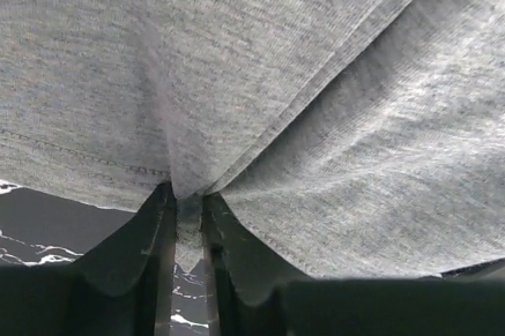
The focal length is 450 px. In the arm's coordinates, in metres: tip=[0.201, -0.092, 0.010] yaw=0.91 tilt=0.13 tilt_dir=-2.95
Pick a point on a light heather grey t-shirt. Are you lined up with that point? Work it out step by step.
Light heather grey t-shirt: at (321, 40)
Where the gripper would land: (190, 196)
Error right in the picture ≈ 0.031 m
Error up in the picture ≈ 0.060 m
Picture right, in the arm's axes = (cos(yaw), sin(yaw)) = (cos(0.91), sin(0.91)) = (0.614, 0.790)
Picture up, in the arm's axes = (-sin(yaw), cos(yaw)) = (-0.790, 0.614)
Move = error right · picture right + error up · picture up = 0.031 · (0.614, 0.790) + 0.060 · (-0.790, 0.614) = (-0.028, 0.061) m
Goal = tip + move = (0.201, -0.092) + (-0.028, 0.061) = (0.173, -0.031) m
Distance to move = √((-0.028)² + 0.061²) = 0.067 m
Lined up (within 0.02 m)? 0.067 ≥ 0.02, so no
